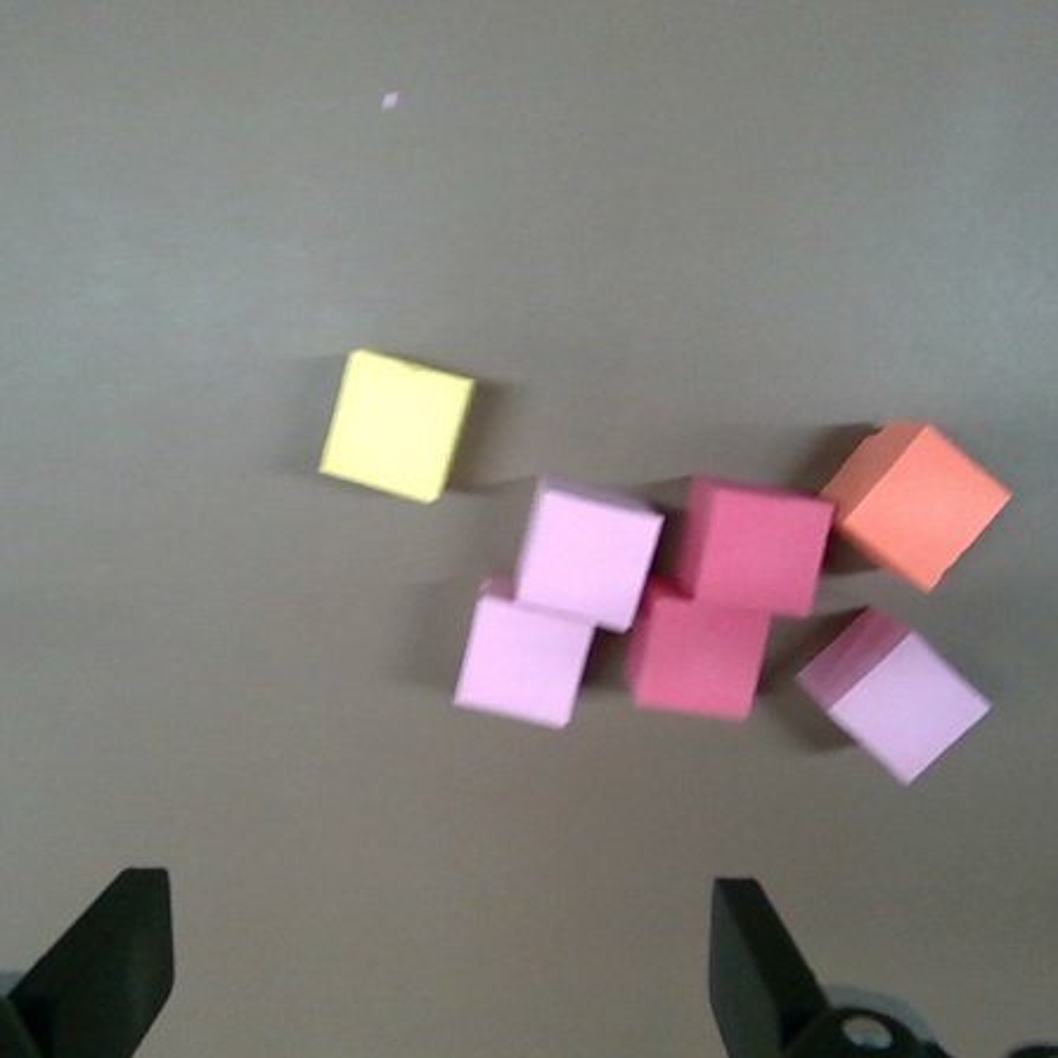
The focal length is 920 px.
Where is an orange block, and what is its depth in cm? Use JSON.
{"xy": [914, 502], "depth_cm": 46.2}
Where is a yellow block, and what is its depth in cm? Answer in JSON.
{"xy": [401, 413], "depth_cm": 45.5}
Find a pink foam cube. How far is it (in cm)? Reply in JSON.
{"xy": [879, 680], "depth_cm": 48.1}
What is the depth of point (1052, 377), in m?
0.504
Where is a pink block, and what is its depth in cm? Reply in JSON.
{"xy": [753, 543], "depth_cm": 46.8}
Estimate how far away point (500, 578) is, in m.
0.524
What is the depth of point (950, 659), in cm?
54.1
